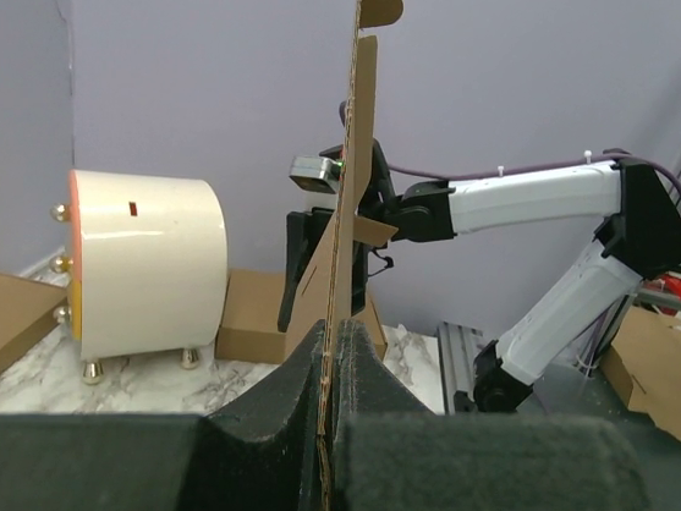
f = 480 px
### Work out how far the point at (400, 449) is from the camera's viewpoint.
roughly 32 millimetres

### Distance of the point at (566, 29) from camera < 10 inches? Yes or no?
no

